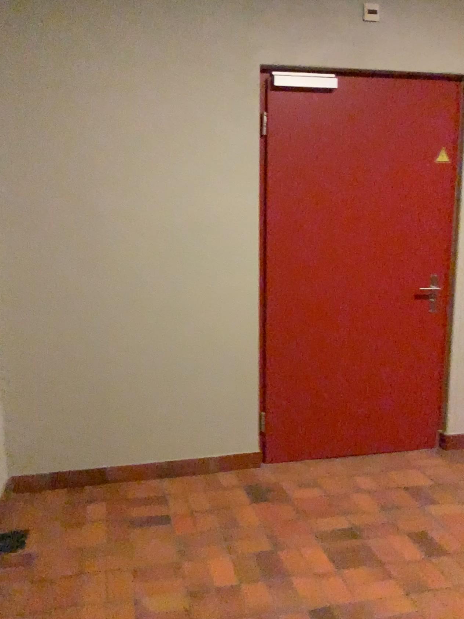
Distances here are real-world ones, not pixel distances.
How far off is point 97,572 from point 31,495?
787 millimetres

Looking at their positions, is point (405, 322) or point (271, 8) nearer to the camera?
point (271, 8)

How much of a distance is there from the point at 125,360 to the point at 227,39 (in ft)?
5.65

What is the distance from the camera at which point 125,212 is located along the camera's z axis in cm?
297

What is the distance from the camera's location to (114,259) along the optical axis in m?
3.00

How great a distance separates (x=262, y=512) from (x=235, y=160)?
1.78m

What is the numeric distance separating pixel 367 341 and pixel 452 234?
2.66 ft

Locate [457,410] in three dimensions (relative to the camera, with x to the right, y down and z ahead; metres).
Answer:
(1.40, 0.63, 3.62)

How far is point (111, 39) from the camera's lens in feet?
9.27

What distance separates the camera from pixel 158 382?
3156 mm

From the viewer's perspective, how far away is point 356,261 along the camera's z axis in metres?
3.33

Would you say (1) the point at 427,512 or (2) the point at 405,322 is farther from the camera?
(2) the point at 405,322

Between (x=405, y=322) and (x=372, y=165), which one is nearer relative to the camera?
(x=372, y=165)

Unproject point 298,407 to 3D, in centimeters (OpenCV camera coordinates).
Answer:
(39, 57, 340)

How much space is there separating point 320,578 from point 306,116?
225 cm

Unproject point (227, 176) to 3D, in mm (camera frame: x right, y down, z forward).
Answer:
(-27, -694, 3055)

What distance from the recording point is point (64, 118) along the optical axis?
2.83 m

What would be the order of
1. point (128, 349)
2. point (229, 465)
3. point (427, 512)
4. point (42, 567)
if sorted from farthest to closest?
point (229, 465)
point (128, 349)
point (427, 512)
point (42, 567)

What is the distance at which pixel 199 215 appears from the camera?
305 cm

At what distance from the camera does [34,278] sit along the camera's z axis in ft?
9.60

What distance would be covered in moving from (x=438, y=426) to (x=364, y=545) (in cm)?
131

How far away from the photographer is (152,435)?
10.5 ft

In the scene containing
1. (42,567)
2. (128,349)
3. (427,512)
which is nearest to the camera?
(42,567)
